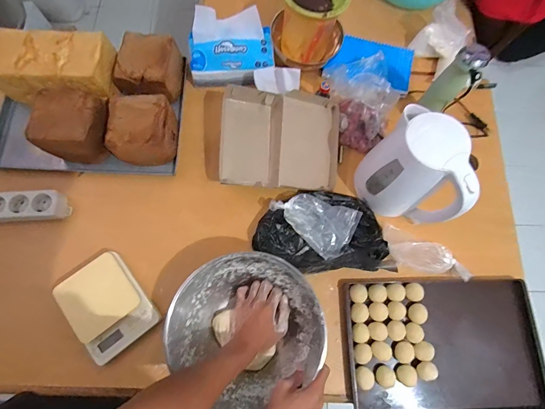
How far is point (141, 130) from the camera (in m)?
0.604
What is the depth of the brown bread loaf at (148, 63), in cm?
68.2
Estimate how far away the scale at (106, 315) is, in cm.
60.0
